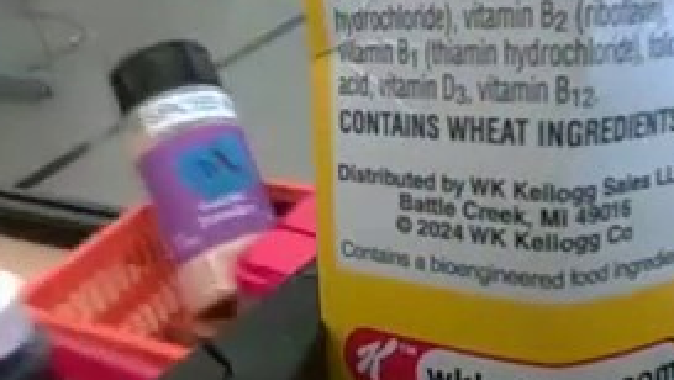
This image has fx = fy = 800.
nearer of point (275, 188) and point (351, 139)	point (351, 139)
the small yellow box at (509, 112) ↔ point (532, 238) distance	0.4 inches
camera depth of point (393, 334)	2.9 inches
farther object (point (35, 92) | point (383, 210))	point (35, 92)
